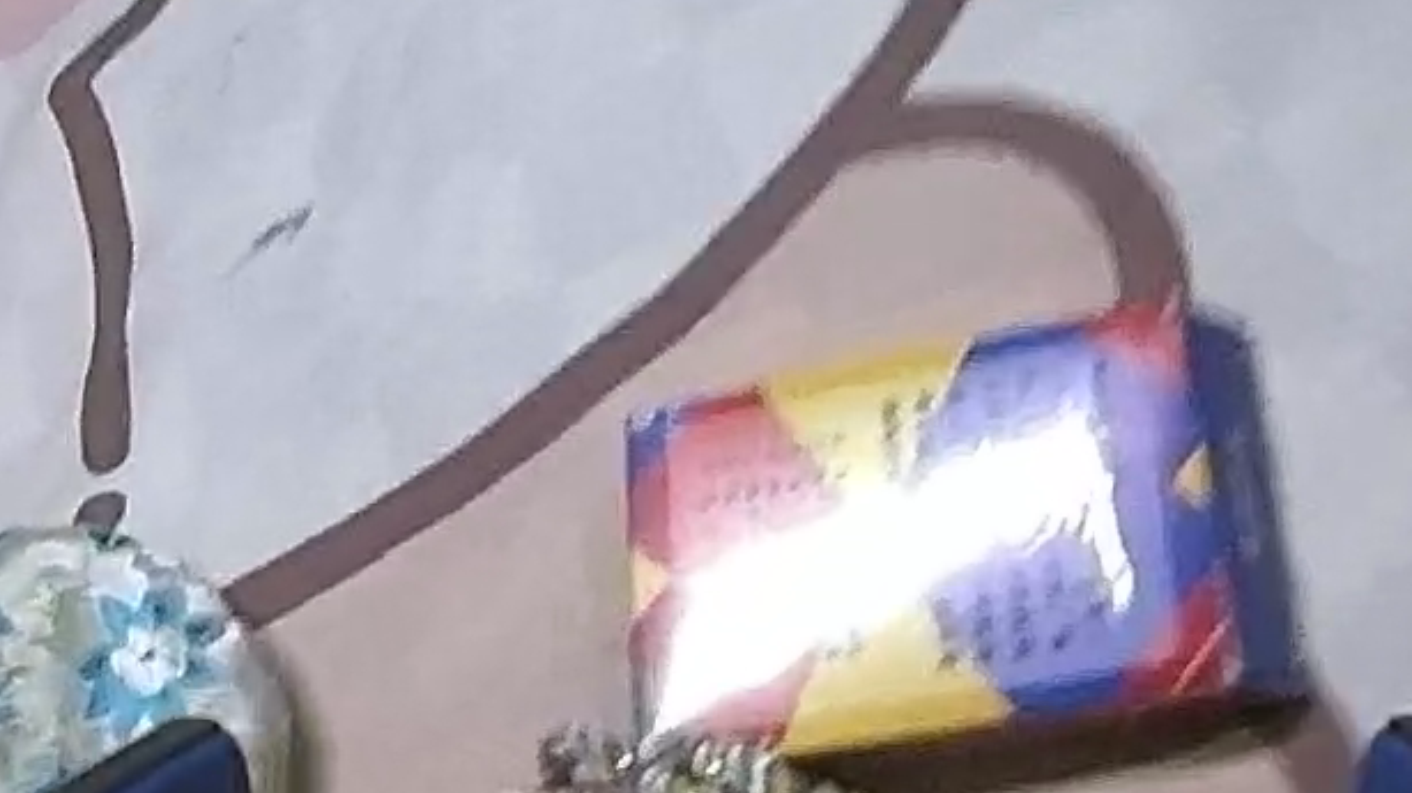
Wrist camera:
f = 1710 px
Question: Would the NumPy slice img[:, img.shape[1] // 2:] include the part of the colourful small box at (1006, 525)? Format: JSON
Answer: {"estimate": "yes"}

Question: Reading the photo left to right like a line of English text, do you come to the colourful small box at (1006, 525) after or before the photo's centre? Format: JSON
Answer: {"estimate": "after"}

